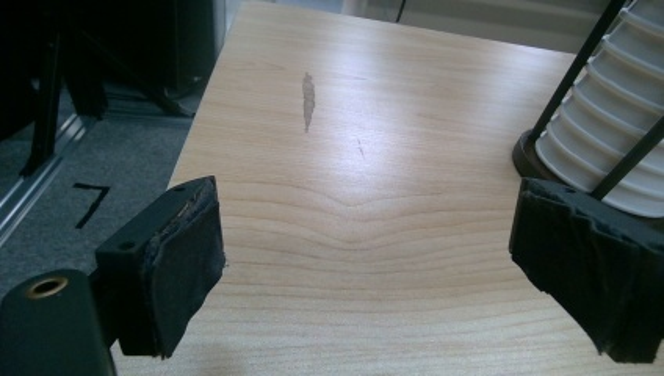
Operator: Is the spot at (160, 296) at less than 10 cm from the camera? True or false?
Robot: True
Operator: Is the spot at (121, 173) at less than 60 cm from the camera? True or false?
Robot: False
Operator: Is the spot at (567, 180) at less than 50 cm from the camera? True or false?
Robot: True
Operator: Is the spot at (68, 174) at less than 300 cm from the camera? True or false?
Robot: True
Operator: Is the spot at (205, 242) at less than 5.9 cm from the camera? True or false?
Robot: False
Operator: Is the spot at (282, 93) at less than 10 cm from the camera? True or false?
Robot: False
